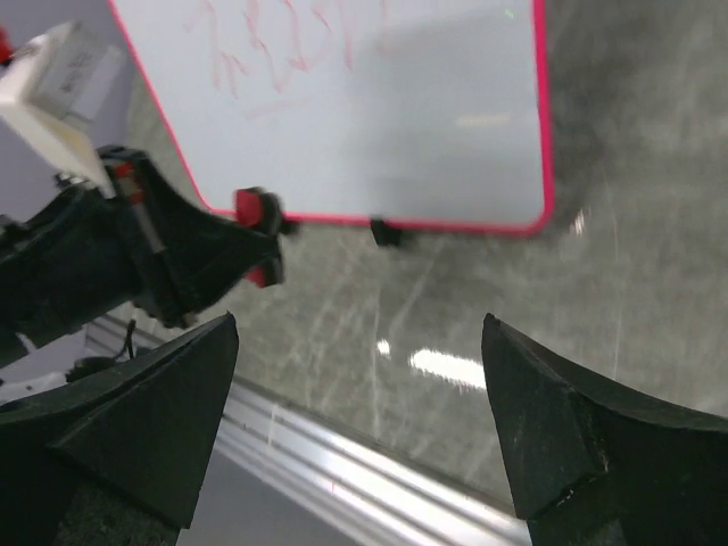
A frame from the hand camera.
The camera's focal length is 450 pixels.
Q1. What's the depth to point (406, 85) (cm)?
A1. 31.1 cm.

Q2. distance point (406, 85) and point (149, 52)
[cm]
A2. 30.3 cm.

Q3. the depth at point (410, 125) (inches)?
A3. 12.9 in.

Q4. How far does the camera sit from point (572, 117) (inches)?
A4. 13.2 in.

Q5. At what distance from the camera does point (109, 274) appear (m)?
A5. 0.222 m.

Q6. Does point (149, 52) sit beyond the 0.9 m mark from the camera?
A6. No.

